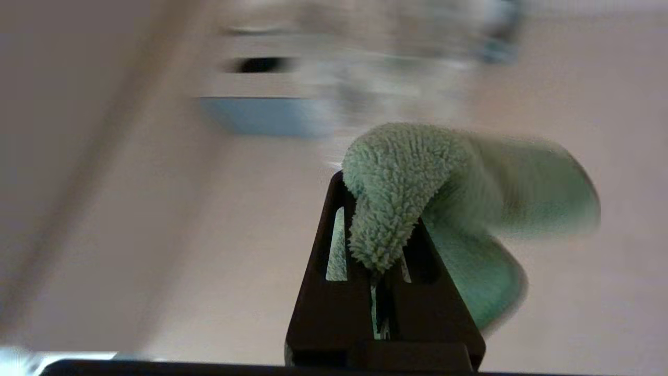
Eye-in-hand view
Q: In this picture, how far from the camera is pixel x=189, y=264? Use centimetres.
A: 44.1 centimetres
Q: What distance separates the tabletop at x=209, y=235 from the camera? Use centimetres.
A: 44.8 centimetres
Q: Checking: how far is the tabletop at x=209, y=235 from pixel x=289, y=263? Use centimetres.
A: 12.7 centimetres
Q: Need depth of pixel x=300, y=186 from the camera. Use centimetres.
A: 43.5 centimetres
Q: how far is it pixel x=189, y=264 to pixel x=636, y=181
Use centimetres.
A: 50.8 centimetres
